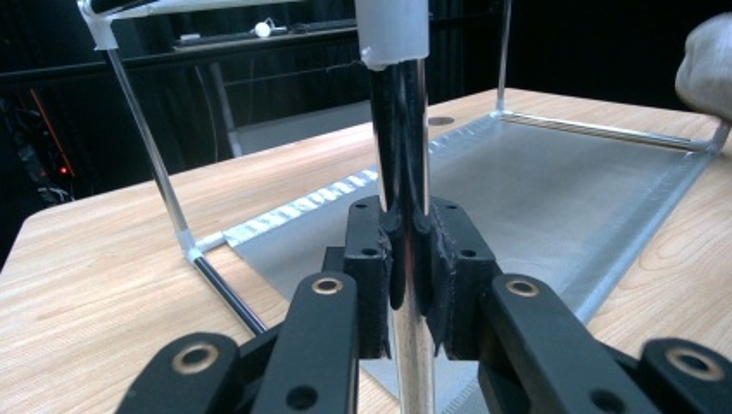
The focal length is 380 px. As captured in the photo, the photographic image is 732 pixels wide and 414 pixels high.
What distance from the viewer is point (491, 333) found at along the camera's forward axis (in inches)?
2.90

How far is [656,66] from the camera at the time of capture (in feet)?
3.16

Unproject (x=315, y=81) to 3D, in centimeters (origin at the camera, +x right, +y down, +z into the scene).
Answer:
(-25.9, -63.2, 187.4)

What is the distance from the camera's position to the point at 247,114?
5.841ft

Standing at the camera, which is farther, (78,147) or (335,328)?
(78,147)

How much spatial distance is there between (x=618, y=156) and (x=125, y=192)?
1.932ft

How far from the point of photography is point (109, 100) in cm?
153.0

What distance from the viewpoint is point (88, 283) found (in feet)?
0.98

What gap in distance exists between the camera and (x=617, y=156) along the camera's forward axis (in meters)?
0.42

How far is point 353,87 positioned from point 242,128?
0.60 metres

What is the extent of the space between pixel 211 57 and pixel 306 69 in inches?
30.21

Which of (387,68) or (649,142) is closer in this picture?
(387,68)

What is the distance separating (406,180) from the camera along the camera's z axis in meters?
0.09

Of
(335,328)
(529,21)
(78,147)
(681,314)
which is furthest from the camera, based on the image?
(78,147)

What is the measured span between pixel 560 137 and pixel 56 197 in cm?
172.9

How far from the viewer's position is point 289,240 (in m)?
0.33

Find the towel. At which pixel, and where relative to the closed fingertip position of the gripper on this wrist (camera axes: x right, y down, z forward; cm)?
(708, 59), offset (32.2, -15.2, 24.8)

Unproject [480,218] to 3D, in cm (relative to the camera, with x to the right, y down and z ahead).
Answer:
(10.1, 0.9, 33.2)
